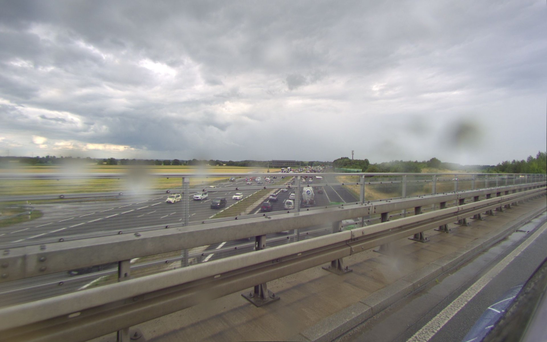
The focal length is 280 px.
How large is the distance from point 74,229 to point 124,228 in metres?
5.96

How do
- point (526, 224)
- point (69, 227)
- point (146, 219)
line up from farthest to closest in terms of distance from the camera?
1. point (146, 219)
2. point (69, 227)
3. point (526, 224)

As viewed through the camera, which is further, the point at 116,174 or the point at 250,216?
the point at 250,216

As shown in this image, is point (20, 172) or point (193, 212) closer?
point (20, 172)

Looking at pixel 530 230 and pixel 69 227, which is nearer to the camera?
pixel 530 230

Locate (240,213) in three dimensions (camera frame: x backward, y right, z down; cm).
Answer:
(-4469, -466, 700)

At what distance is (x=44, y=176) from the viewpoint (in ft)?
8.52

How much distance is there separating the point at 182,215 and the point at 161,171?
47.4 metres

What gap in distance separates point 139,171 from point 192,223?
136ft

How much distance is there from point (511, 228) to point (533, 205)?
6.44 metres

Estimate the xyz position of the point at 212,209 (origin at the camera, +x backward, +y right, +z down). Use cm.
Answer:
(-5513, -1109, 778)

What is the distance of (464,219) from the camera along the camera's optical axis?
7310 millimetres

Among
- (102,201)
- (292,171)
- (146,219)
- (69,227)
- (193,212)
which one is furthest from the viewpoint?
(193,212)

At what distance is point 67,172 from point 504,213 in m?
11.5

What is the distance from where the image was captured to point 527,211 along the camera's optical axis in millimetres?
9837

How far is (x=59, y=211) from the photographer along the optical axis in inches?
105

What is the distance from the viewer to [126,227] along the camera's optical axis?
125 feet

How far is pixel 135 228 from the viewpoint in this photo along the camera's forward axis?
38151mm

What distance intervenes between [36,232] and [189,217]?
63.6 feet

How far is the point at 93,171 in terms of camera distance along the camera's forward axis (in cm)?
280

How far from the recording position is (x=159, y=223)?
4186 centimetres

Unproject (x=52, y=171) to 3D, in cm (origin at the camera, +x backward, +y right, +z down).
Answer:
(-259, -199, 4)

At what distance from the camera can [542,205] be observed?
1148 cm
